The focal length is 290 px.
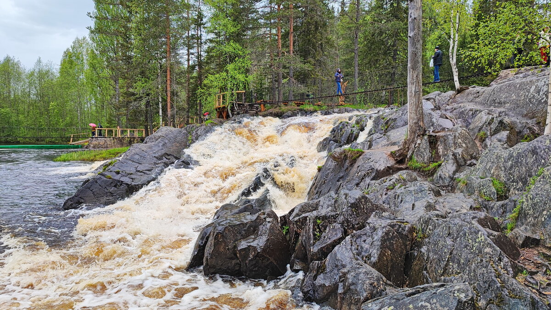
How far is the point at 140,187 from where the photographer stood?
45.8 ft

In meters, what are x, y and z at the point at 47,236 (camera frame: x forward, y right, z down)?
(8.76, -6.81, 2.45)

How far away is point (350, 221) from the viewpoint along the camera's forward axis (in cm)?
582

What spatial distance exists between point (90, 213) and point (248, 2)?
76.5 feet

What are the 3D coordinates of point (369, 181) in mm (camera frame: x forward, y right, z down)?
(8359, 2691, 766)

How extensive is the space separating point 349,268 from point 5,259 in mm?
8207

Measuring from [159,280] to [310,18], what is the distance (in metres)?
26.1

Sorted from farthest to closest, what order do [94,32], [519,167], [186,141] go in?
[94,32] > [186,141] > [519,167]

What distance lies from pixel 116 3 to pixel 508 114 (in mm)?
38965

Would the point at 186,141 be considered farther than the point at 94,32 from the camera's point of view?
No

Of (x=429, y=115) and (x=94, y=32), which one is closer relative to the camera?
(x=429, y=115)

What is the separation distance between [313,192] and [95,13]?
130 ft

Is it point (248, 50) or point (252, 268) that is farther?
point (248, 50)

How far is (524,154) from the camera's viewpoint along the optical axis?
5.81 meters

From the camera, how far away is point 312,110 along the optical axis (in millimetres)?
24516

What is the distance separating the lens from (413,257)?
4.81m

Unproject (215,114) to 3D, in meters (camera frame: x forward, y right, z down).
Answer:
(37.56, -7.74, -5.15)

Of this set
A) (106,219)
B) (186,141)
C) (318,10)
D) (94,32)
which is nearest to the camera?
(106,219)

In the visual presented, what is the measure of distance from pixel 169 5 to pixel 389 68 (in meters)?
19.5

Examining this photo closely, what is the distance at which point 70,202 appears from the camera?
12.1m

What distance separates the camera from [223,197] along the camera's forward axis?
12094 millimetres

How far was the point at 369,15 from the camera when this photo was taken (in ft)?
77.8

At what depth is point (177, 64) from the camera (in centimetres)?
2806
